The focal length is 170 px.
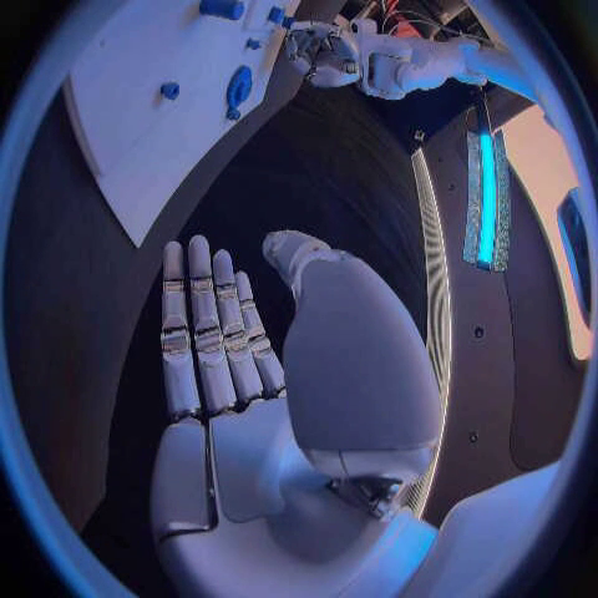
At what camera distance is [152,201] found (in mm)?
159

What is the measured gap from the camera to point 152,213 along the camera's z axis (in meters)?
0.17

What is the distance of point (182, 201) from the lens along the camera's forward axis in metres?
0.25

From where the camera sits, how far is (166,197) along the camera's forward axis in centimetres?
18.8
